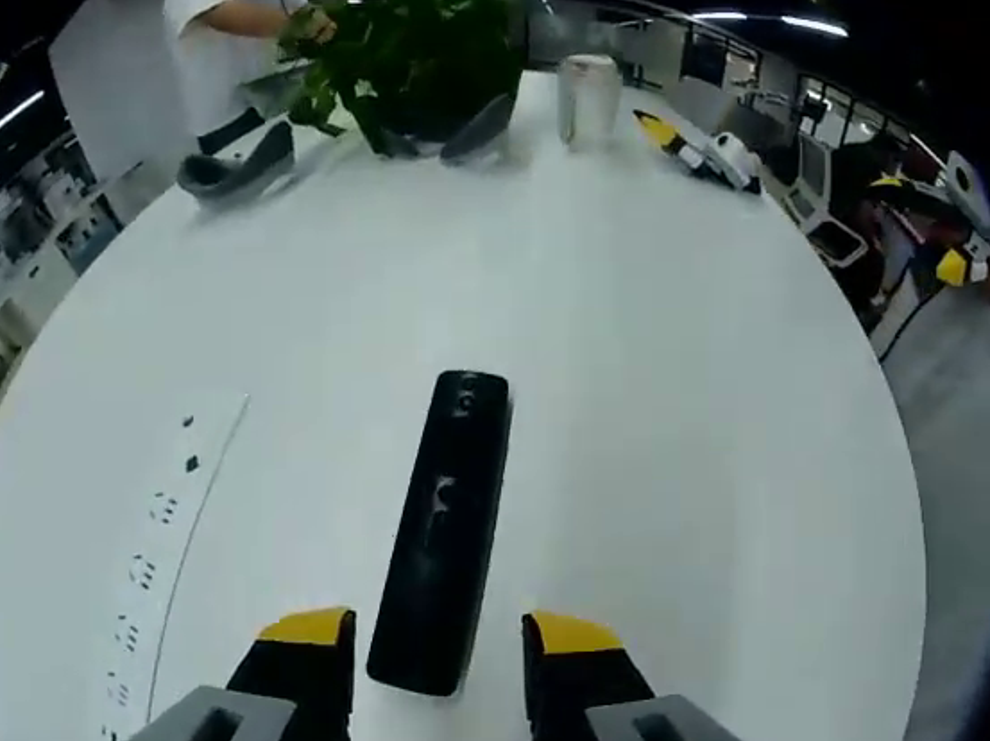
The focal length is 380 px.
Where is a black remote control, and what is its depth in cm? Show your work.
Position in the image: (446, 528)
Endpoints: (401, 521), (492, 542)
Size in the image = √((492 - 401)² + (542 - 521)²) = 93 px
True size ≈ 4.0 cm
Depth = focal length × true size / size in the image = 380 × 4.0 / 93 = 16.3 cm
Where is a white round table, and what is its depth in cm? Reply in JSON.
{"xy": [691, 430], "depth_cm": 17.8}
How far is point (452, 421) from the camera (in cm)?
18.2
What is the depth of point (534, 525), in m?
0.16
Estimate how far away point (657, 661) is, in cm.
12.5
